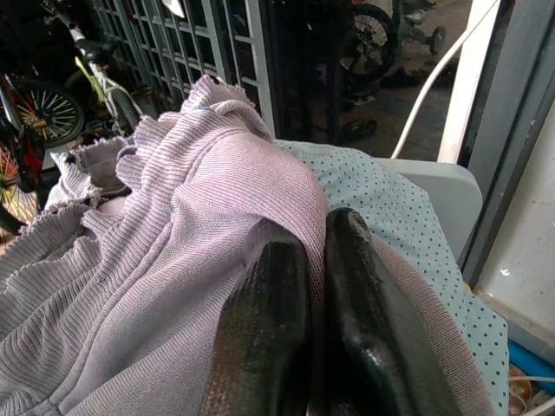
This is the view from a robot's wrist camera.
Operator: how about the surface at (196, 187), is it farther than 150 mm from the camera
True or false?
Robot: false
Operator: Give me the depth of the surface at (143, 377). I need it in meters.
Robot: Maybe 0.093 m.
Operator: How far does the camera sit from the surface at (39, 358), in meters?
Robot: The surface at (39, 358) sits about 0.105 m away.
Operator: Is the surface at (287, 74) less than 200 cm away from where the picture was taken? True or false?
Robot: true
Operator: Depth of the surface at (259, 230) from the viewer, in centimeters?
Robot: It's about 8.4 cm away.
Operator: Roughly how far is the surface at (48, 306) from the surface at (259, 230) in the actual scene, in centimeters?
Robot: Roughly 7.7 cm in a straight line.
